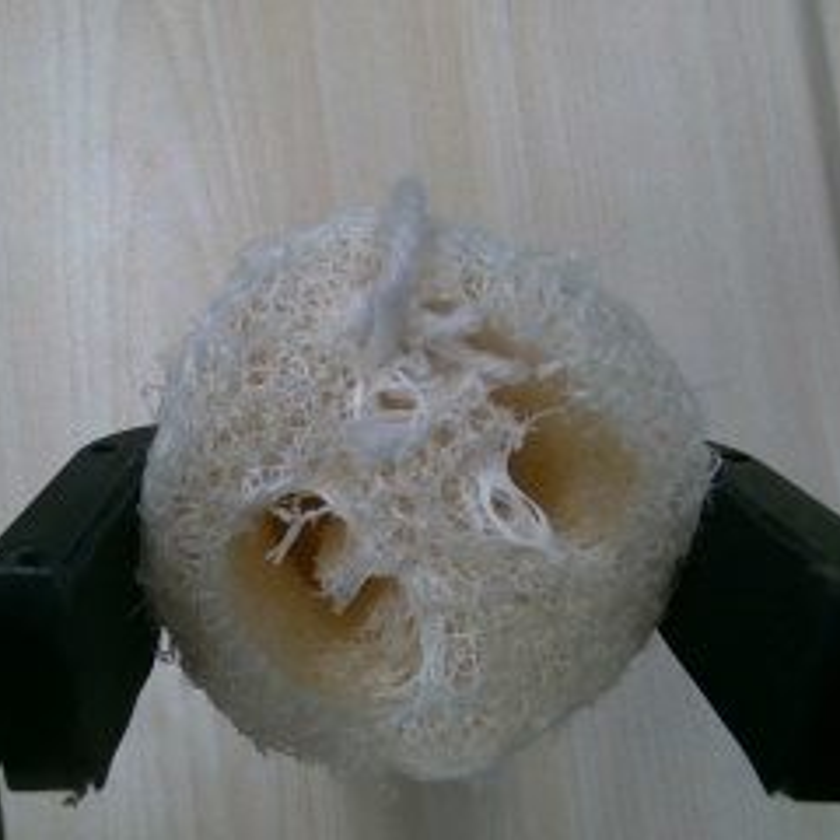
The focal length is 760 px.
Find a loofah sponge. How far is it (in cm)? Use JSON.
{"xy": [428, 481], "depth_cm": 6.6}
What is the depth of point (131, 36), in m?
0.16
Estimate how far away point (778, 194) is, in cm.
15.5
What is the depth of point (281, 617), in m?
0.07
